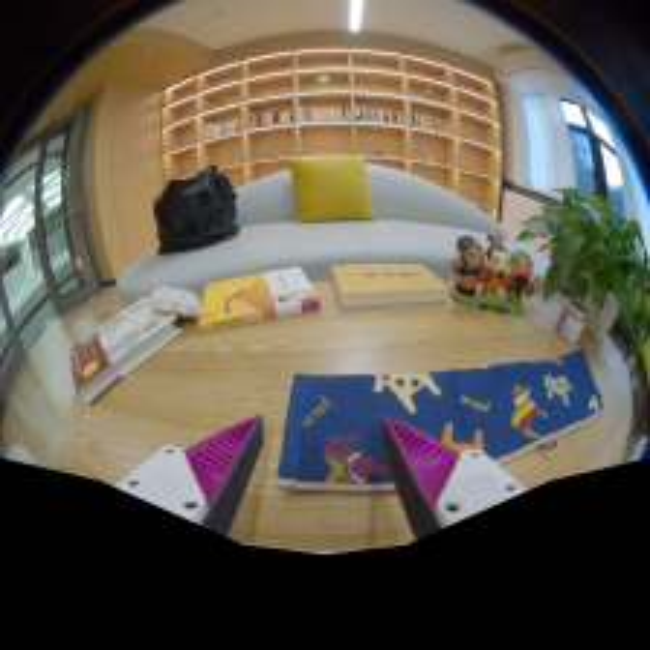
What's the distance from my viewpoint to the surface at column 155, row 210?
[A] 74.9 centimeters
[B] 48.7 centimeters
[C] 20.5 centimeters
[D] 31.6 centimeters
A
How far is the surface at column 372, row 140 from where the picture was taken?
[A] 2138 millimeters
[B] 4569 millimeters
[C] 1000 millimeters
A
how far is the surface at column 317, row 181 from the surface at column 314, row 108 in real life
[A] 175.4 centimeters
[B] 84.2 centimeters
A
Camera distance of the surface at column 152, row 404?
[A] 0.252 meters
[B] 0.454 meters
A
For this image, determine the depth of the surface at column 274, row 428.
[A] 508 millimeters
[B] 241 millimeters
B
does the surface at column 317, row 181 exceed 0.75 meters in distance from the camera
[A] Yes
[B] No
A
